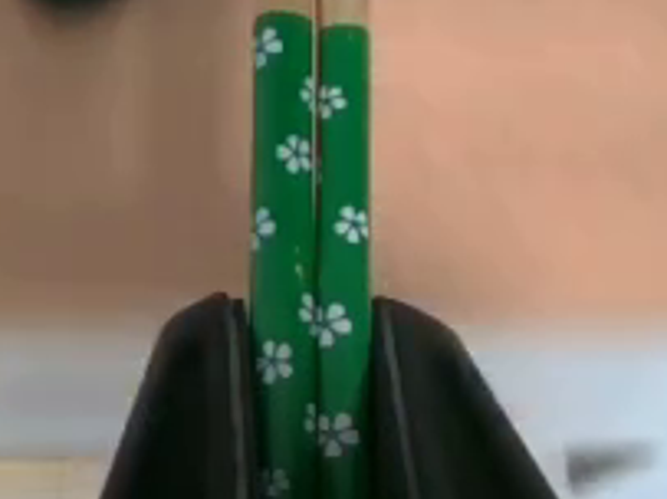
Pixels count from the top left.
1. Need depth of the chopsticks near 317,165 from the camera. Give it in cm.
About 15.3 centimetres
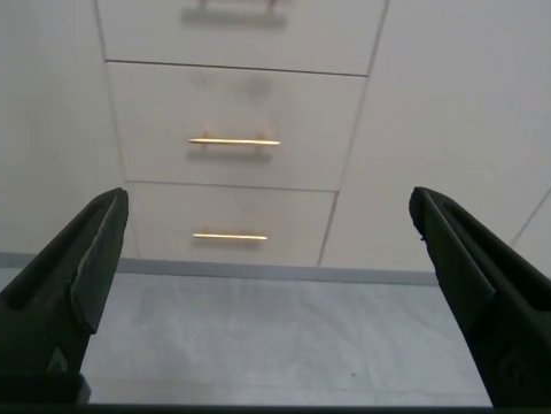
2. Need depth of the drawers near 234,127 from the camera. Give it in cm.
About 60.6 centimetres
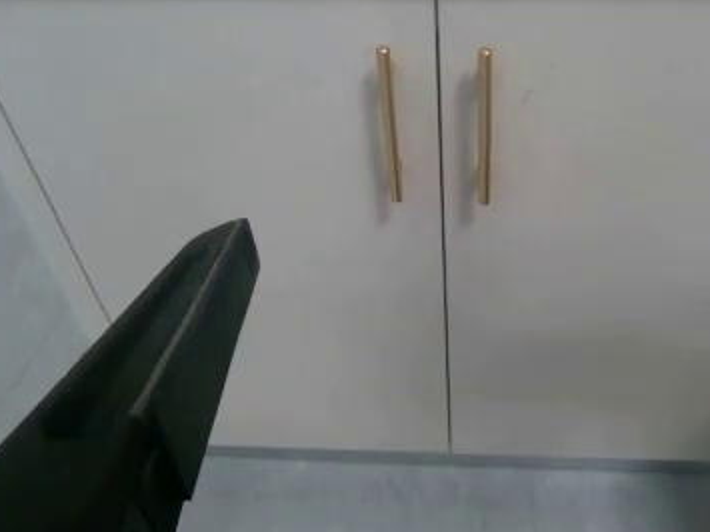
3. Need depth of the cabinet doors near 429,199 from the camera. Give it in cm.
About 62.2 centimetres
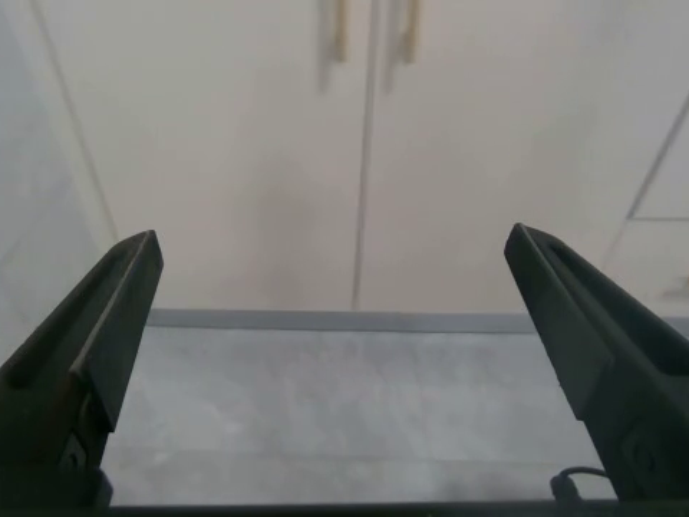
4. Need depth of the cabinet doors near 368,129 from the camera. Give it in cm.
About 63.4 centimetres
